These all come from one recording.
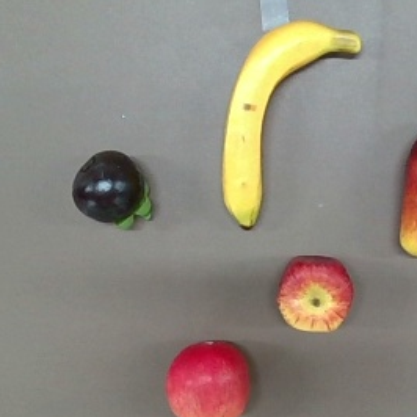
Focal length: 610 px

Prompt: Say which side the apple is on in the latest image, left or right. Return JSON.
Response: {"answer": "right"}

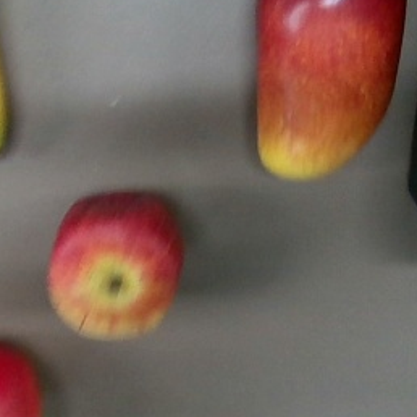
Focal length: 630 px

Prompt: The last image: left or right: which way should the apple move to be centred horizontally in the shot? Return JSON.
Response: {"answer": "right"}

